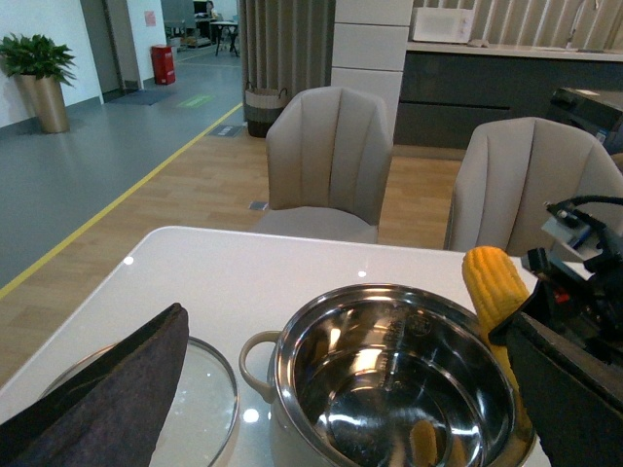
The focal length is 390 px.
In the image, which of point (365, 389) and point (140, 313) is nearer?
point (365, 389)

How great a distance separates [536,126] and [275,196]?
0.923m

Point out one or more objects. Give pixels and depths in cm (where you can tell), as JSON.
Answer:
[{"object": "dark grey wedge", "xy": [98, 399], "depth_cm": 6.7}, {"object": "glass lid", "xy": [212, 384]}]

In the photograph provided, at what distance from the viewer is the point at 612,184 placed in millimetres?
1022

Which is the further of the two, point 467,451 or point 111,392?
point 467,451

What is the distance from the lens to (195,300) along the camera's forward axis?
0.660 metres

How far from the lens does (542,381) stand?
8.6 cm

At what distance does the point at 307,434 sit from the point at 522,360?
0.836ft

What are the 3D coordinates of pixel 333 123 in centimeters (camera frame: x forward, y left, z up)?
(144.8, -8.3, 43.3)

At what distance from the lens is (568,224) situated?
33.6cm

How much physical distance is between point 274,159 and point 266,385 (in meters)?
1.202

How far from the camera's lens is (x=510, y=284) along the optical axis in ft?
1.134

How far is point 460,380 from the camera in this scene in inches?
16.51

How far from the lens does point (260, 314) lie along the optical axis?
0.632 meters

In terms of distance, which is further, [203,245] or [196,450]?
[203,245]

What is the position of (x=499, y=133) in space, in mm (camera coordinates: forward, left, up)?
(1127, -550, 308)

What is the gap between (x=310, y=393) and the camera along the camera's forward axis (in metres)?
0.418

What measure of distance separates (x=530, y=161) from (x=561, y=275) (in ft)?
3.263
